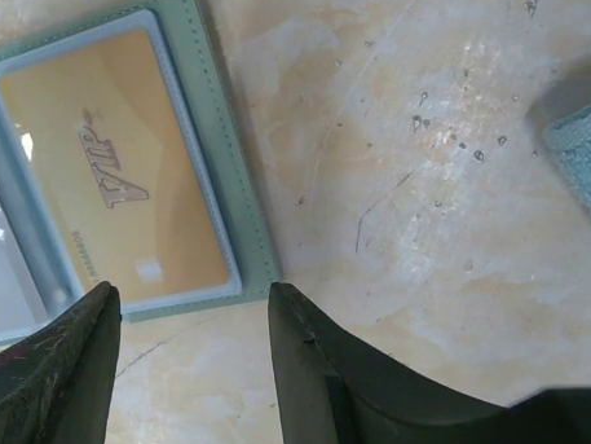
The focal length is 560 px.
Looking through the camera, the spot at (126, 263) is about nineteen centimetres away.
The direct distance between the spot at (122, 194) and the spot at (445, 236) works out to eleven centimetres.
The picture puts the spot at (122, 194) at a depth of nineteen centimetres.
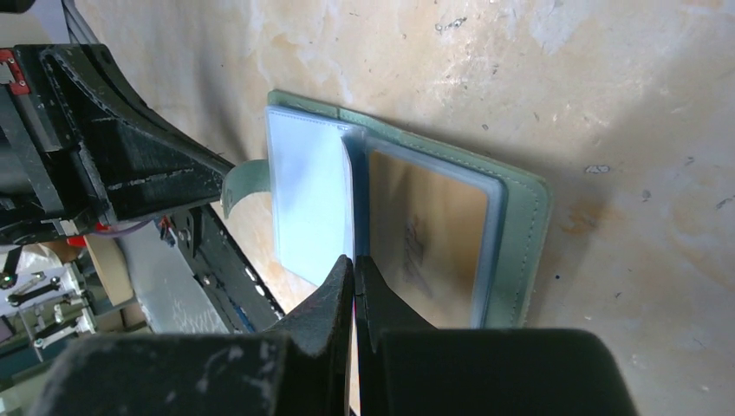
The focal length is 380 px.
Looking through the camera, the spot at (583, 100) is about ten centimetres away.
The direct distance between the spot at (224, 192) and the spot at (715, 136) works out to twenty-one centimetres.
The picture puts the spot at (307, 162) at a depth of eighteen centimetres.
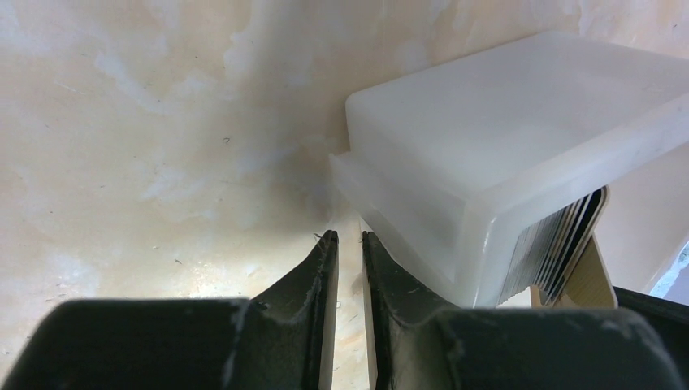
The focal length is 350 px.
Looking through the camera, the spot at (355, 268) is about eighteen centimetres away.
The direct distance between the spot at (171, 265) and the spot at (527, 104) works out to thirteen centimetres.
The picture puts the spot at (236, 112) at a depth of eleven centimetres.
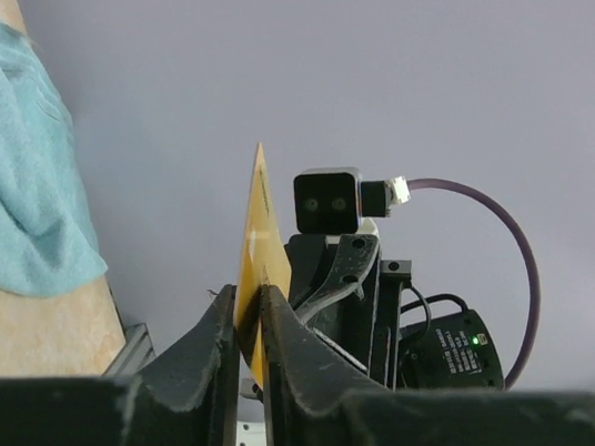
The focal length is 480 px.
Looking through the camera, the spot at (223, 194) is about seventy-four centimetres away.
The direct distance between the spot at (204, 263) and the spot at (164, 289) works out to eight centimetres.
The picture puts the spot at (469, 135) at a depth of seventy-three centimetres.
